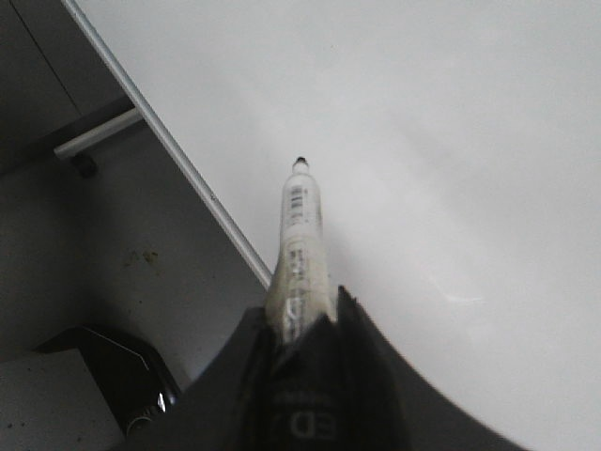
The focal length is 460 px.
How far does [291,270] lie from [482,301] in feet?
0.633

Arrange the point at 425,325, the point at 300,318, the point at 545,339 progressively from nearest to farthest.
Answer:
the point at 300,318, the point at 545,339, the point at 425,325

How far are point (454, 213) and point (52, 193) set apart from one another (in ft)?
3.691

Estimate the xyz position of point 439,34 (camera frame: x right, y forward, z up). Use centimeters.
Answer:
(8.0, 26.5, 10.2)

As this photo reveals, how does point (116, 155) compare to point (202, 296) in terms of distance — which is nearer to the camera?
point (202, 296)

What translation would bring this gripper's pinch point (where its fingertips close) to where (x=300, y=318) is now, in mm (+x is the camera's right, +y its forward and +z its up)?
(-2, -13, 9)

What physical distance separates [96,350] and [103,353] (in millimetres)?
16

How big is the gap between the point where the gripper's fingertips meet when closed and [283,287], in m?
0.016

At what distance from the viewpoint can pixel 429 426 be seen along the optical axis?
65 mm

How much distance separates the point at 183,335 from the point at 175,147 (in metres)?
0.688

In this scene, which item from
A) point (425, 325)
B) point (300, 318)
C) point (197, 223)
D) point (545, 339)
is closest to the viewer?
point (300, 318)

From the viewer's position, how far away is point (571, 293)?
24.7 centimetres

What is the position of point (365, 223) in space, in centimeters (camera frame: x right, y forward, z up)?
(4.8, 32.7, -0.6)

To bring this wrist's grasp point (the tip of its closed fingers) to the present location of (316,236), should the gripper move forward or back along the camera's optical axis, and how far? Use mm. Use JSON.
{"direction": "forward", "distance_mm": 63}

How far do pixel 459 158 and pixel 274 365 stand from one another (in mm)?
220

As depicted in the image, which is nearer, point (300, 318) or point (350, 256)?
point (300, 318)

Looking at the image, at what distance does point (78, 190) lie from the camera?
1165 mm

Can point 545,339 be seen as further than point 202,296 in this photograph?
No

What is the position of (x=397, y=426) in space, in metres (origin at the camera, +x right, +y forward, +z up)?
(0.014, 0.065, -0.029)

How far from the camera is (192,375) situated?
1.015 m

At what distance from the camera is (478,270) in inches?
10.97

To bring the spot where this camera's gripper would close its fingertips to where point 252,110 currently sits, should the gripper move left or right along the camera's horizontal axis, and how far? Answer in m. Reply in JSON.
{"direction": "left", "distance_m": 0.040}

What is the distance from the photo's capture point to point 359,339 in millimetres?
90

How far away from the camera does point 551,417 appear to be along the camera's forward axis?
10.56 inches

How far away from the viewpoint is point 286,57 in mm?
343

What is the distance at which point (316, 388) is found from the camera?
81 millimetres

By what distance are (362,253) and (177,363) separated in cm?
81.1
